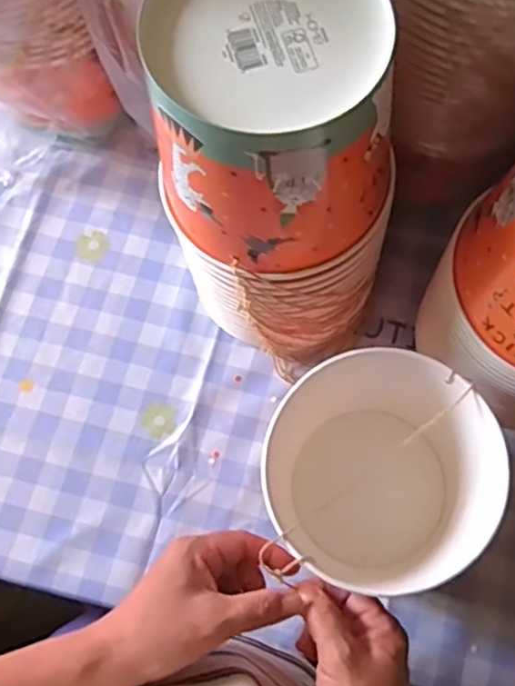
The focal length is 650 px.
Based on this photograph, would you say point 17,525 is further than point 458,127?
Yes

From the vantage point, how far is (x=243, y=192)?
359 mm

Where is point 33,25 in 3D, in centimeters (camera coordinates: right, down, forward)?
(-17.1, -24.5, 51.7)

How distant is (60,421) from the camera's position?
0.603 m

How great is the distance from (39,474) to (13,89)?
338mm

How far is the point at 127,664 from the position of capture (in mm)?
382

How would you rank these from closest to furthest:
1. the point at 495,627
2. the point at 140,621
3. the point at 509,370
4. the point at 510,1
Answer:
the point at 510,1 → the point at 140,621 → the point at 509,370 → the point at 495,627

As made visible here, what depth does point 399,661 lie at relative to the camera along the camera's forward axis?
0.400m

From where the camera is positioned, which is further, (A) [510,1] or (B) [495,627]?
(B) [495,627]

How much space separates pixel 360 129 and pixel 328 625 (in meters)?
0.293

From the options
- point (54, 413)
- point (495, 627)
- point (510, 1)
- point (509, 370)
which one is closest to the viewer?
point (510, 1)

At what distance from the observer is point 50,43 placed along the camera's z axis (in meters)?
0.539

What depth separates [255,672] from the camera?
42.6 centimetres

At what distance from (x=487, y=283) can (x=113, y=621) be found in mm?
308

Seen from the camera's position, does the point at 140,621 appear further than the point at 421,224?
No

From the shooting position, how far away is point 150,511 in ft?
1.885

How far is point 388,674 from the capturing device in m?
0.385

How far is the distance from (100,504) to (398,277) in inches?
13.63

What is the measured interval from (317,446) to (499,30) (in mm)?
352

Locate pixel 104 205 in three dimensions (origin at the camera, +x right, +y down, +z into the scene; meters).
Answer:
(-0.152, -0.138, 0.668)

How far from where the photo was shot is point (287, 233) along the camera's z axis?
0.393 metres

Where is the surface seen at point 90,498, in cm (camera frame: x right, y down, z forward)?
(-14.2, 13.4, 58.1)

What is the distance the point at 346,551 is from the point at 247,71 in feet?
1.306
